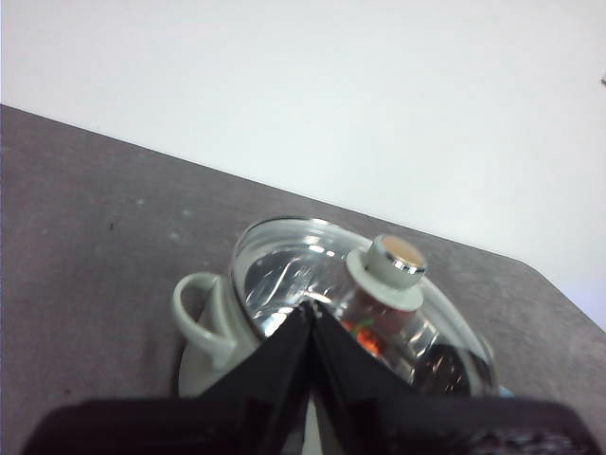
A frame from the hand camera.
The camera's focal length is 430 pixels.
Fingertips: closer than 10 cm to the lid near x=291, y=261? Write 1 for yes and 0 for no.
0
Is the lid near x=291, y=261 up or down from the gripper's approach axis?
down
